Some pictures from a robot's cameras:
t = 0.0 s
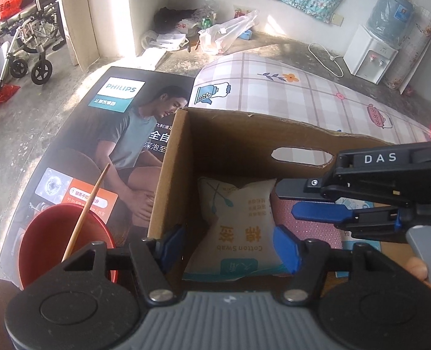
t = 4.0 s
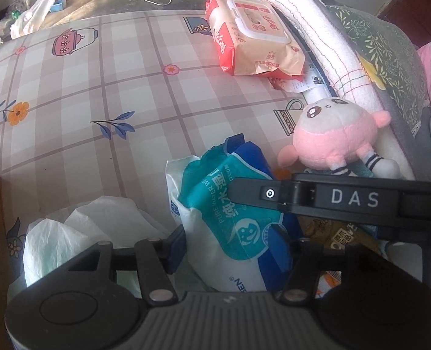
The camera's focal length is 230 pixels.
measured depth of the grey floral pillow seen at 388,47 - 11.1 inches.
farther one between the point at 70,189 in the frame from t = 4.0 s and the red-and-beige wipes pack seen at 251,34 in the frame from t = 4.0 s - The red-and-beige wipes pack seen at 251,34 in the frame from t = 4.0 s.
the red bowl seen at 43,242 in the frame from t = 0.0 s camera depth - 9.5 inches.
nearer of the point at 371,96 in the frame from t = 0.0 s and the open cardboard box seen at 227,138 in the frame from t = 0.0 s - The open cardboard box seen at 227,138 in the frame from t = 0.0 s.
